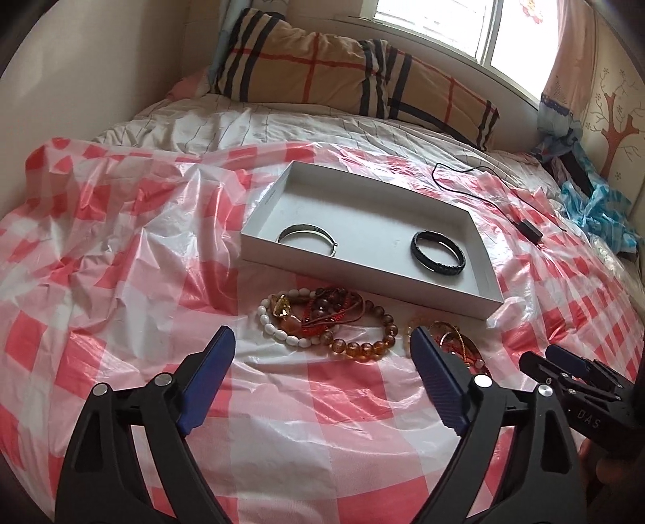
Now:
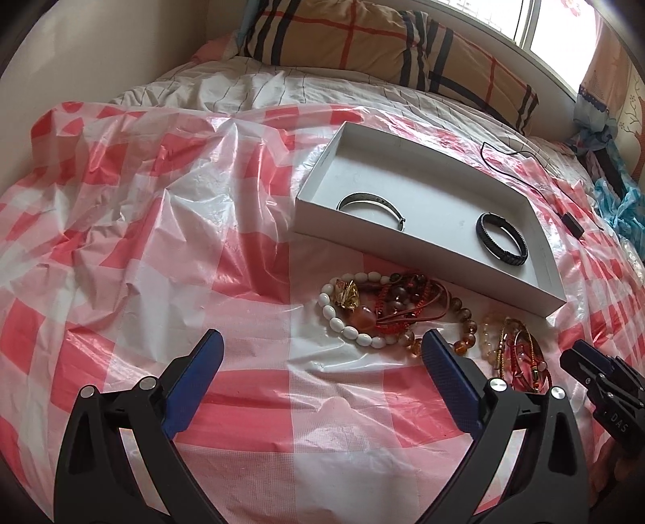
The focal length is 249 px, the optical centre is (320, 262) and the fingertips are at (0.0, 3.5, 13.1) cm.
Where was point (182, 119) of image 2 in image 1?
[155, 165]
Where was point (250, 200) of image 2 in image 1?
[208, 235]
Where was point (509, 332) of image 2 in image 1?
[438, 333]
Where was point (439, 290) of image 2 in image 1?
[358, 300]
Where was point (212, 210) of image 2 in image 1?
[179, 244]
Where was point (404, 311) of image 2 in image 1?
[324, 317]
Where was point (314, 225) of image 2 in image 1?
[256, 254]
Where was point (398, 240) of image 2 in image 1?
[325, 263]
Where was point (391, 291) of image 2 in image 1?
[316, 302]
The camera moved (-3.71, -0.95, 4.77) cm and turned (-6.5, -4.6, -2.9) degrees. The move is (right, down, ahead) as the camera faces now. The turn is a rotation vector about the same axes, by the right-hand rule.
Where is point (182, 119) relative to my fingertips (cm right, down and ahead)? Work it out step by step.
In image 1: (155, 165)
Lens distortion: too large to triangulate
Estimated depth ≈ 21.7 cm
Right of the camera ≈ -15.8 cm
Down from the camera ≈ -16.4 cm
Offset = (right, down, depth) - fingertips = (-15.8, -16.4, 21.7) - (0.0, 3.5, 13.1) = (-15.8, -19.9, 8.6) cm
Is that point where the fingertips would close? no
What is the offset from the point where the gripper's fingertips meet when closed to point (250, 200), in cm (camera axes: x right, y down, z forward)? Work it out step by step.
In image 1: (208, 235)
Lens distortion: too large to triangulate
Estimated depth ≈ 20.0 cm
Right of the camera ≈ -5.9 cm
Down from the camera ≈ -5.2 cm
Offset = (right, down, depth) - fingertips = (-5.9, -5.2, 20.0) - (0.0, 3.5, 13.1) = (-5.9, -8.7, 6.9) cm
Is that point where the fingertips would close? no
